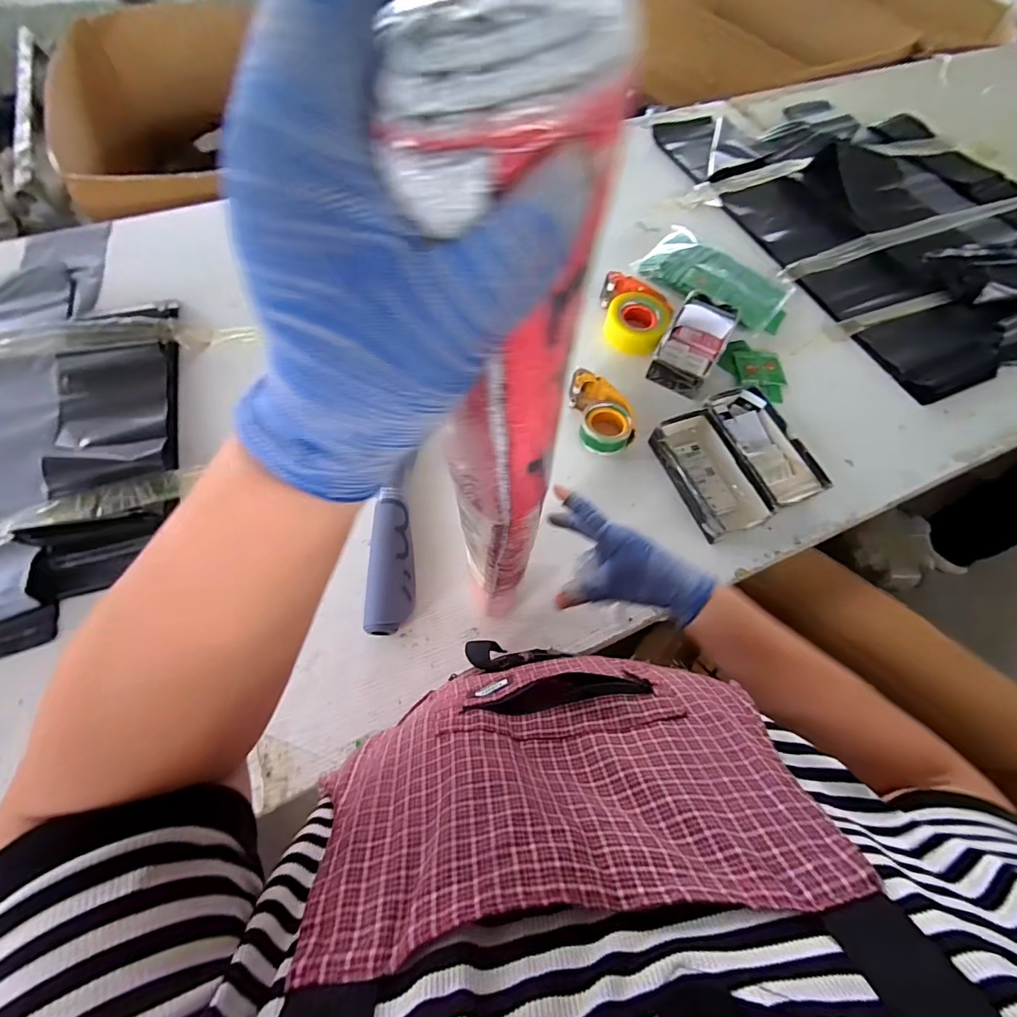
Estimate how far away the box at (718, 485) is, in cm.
75.2
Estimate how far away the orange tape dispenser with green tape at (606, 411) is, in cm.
78.6
